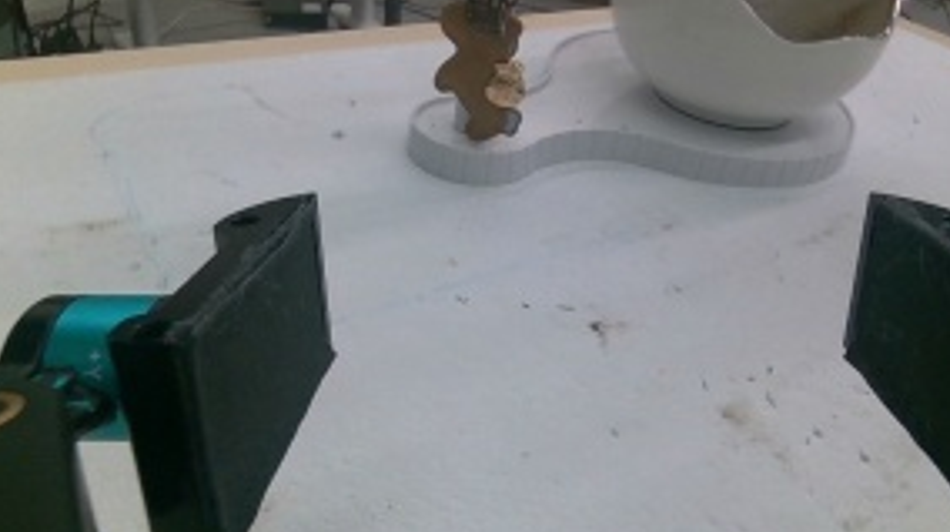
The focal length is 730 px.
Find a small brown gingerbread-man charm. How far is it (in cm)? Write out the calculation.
Pixel: (483, 75)
Endpoints: (480, 21), (480, 138)
Size in pixels = 138 - 21 = 117 px
Physical size ≈ 4.9 cm
Depth = focal length · physical size / size in pixels = 730 · 4.9 / 117 = 30.6 cm
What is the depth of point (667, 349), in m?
0.240
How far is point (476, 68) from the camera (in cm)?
30.1
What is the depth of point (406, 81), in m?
0.386
